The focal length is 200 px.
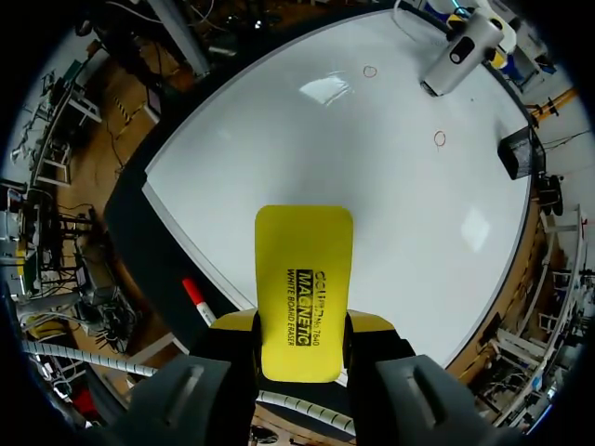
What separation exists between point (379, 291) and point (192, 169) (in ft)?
0.942

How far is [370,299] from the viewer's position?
21.3cm

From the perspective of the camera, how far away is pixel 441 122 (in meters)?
0.223

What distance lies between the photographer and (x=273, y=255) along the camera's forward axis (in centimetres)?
9.6

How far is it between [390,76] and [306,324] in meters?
0.361

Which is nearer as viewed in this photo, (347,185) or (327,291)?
(327,291)

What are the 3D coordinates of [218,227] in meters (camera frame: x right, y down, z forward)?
(-0.102, 0.000, 0.223)

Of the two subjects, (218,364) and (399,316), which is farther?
(399,316)

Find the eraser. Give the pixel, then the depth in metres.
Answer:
(305, 269), 0.095 metres

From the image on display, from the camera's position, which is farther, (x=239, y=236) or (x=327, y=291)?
(x=239, y=236)

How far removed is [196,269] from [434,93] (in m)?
0.468

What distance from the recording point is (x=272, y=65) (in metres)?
0.236

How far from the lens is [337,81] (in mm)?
230

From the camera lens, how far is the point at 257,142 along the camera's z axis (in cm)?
22.7

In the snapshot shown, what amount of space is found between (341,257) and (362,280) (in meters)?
0.136

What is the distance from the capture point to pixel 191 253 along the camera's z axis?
222 mm

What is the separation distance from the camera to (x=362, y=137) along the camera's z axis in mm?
224

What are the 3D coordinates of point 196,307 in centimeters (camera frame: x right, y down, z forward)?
(-13.8, 10.4, 21.4)
